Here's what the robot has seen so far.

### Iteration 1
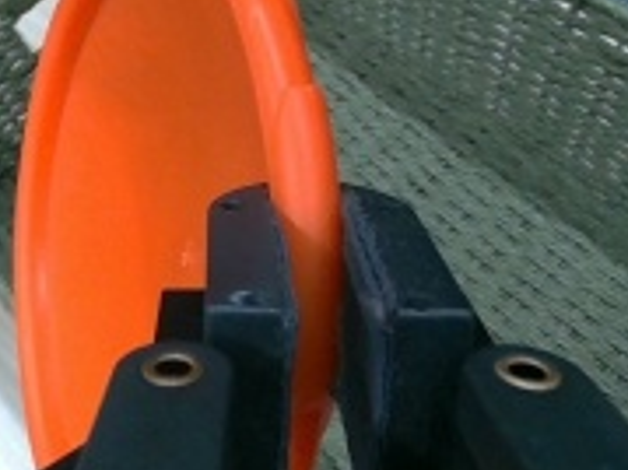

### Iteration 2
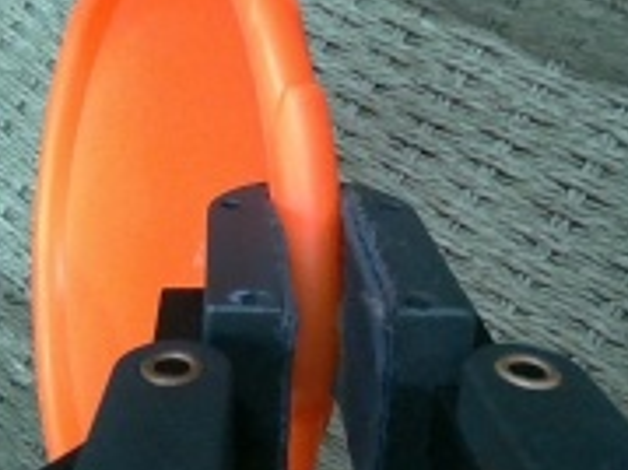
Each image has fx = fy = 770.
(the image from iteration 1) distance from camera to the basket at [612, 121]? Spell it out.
Three hundred sixty-six millimetres.


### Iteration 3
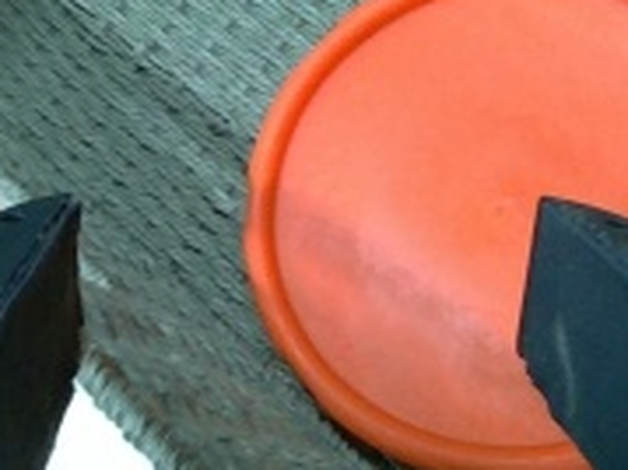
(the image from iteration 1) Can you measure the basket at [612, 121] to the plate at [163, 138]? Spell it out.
Two hundred forty-five millimetres.

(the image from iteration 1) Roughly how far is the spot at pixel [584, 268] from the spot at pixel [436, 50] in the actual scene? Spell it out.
One hundred thirty-nine millimetres.

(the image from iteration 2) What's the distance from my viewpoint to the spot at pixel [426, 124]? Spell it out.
Two hundred sixty-six millimetres.

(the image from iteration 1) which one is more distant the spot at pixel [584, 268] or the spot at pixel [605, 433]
The spot at pixel [584, 268].

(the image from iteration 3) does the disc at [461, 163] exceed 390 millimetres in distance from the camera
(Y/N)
N.

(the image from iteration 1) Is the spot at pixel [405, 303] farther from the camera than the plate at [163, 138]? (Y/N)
N.

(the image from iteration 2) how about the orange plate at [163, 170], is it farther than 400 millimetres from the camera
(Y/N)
N.

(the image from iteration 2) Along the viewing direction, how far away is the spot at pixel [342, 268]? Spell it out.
Ninety-three millimetres.

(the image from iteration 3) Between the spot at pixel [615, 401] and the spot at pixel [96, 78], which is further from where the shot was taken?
The spot at pixel [96, 78].

